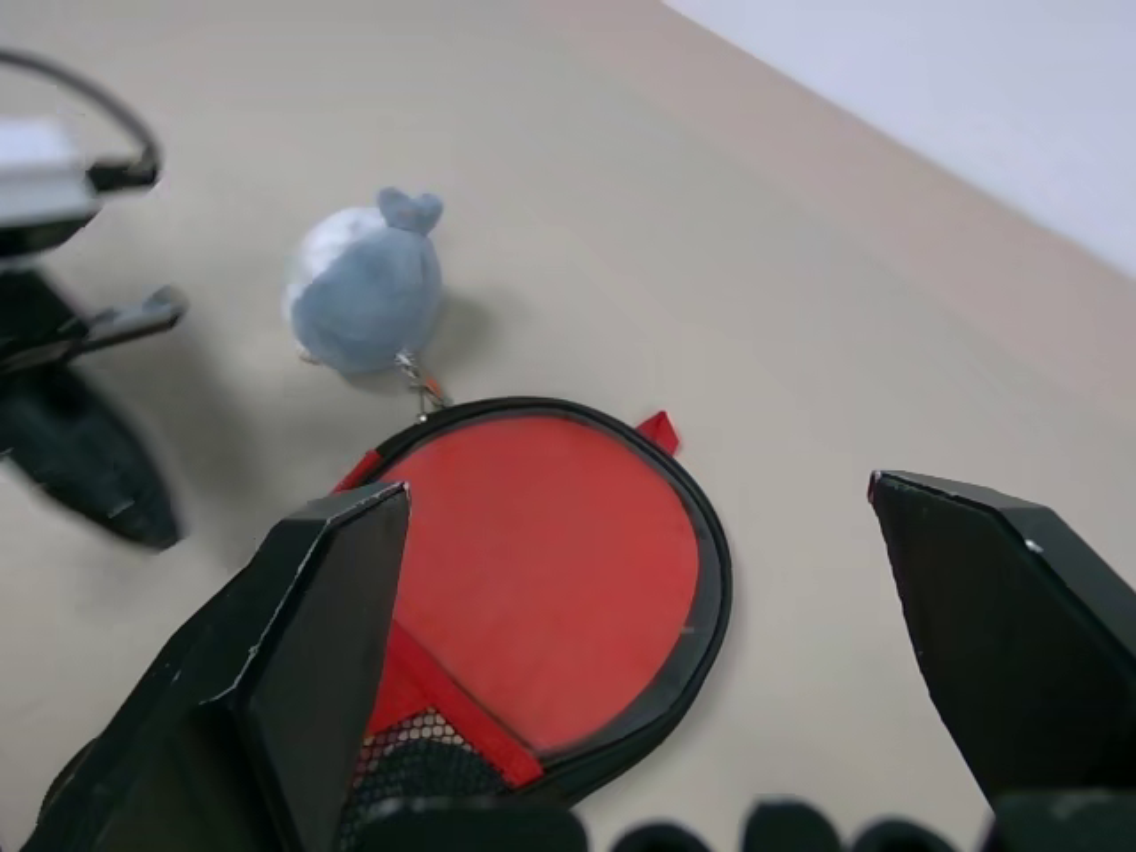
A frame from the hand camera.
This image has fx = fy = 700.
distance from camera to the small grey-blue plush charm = 30.2 cm
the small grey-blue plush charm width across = 6.6 cm
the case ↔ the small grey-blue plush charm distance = 13.6 cm
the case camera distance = 29.4 cm
